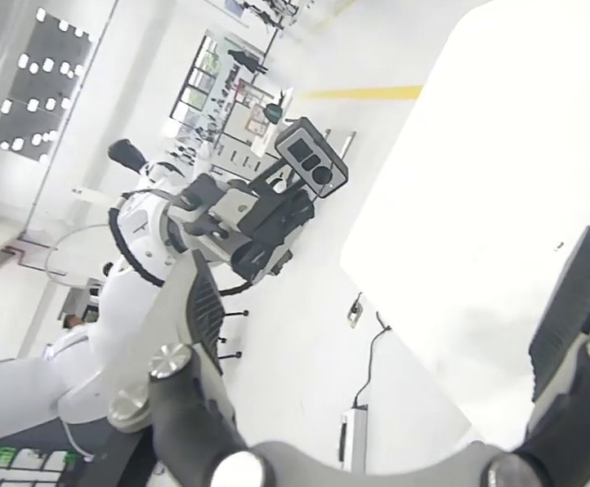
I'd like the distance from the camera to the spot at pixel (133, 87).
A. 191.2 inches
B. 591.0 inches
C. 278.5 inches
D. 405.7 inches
C
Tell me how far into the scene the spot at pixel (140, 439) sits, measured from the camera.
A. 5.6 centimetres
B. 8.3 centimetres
B
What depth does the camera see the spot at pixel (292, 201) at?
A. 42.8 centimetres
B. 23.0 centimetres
B
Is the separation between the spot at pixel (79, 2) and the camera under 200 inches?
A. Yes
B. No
B
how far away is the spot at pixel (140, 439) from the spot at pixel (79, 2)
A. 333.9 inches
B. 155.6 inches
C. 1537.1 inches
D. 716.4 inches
A
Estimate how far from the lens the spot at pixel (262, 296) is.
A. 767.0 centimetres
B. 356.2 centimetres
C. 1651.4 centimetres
B
